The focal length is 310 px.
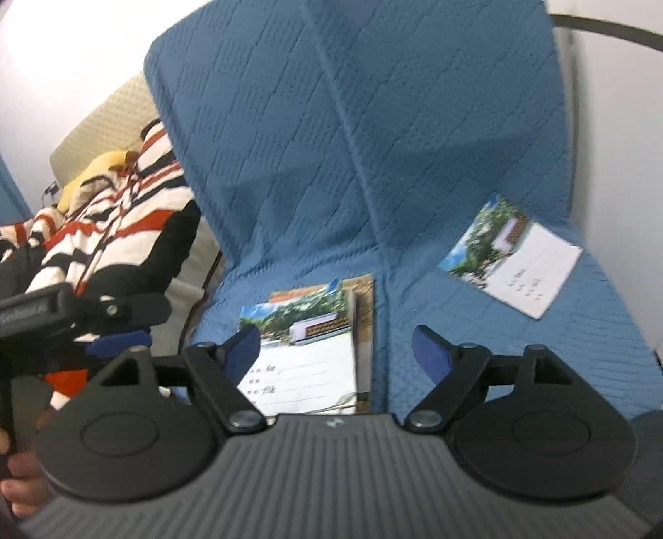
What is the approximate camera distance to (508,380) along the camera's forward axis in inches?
3.11

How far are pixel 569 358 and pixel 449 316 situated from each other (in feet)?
0.61

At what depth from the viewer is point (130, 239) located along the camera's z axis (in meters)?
0.59

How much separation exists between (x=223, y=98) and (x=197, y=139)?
0.335 feet

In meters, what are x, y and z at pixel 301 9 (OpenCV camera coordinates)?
(-0.049, -0.335, 0.321)

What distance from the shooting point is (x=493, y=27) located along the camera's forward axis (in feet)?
0.99

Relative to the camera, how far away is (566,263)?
39.1 centimetres

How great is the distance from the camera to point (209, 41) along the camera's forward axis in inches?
15.82

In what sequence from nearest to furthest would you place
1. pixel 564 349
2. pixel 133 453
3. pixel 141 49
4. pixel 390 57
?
pixel 133 453
pixel 564 349
pixel 390 57
pixel 141 49

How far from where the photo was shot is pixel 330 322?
0.41 metres

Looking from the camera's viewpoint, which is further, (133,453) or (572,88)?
(572,88)

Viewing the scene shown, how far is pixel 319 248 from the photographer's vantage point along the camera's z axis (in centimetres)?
60.5

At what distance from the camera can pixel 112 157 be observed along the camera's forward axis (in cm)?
130.9

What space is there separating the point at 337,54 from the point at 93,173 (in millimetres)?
1551

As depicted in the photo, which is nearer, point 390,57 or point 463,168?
point 390,57

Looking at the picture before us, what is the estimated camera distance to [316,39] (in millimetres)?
344

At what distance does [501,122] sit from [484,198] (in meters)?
0.14

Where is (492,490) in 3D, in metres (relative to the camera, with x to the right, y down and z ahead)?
(0.026, 0.039, 0.035)

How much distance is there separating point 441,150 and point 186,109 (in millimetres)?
458

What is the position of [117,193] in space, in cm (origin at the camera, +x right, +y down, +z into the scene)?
(-95.2, -26.7, 107.2)

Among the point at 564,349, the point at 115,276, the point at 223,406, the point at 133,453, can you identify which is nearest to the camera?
the point at 133,453

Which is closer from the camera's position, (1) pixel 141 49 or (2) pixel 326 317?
(2) pixel 326 317

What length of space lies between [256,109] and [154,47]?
0.864 ft
